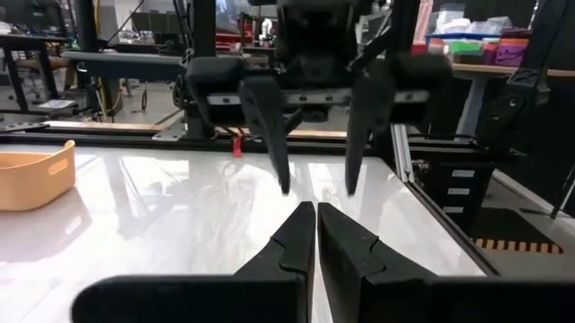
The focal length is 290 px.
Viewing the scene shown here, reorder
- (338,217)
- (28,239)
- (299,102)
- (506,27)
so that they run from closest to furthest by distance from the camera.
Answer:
(338,217), (299,102), (28,239), (506,27)

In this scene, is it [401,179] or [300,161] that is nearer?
[401,179]

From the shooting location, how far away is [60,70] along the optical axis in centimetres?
416.6

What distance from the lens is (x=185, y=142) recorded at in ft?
1.779

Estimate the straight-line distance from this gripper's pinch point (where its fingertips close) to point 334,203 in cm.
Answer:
29.1

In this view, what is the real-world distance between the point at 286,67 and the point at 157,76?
0.753m

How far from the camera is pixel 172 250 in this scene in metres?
0.289

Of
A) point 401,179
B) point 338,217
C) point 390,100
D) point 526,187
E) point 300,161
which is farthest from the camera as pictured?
point 526,187

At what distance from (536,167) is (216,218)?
8.914 feet

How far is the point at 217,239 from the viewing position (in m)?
0.310

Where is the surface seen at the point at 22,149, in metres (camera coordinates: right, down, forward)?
(-0.472, -0.026, 0.508)

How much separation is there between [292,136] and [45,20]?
415.7 centimetres

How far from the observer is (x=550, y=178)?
210.0 centimetres

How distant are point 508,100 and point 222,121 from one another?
0.563m

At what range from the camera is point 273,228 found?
33.3cm

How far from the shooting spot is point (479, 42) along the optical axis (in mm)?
1871

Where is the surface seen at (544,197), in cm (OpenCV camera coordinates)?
(189.2, 25.1, 214.6)

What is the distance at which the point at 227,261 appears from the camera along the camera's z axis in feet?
0.915

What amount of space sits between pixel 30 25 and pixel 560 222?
5.241 meters

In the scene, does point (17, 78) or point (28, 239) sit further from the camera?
point (17, 78)

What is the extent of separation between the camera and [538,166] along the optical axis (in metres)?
2.189

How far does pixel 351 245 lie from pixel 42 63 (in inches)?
195.84

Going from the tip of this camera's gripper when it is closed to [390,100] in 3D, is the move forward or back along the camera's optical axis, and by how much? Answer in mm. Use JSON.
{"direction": "forward", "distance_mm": 94}

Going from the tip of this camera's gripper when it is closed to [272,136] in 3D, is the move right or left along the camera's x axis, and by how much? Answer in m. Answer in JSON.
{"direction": "left", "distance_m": 0.022}

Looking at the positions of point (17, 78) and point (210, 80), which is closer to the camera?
point (210, 80)

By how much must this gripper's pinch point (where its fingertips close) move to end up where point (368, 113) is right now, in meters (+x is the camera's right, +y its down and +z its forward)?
(0.043, -0.053, 0.088)

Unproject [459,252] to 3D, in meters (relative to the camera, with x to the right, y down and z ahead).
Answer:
(0.181, 0.095, 0.309)
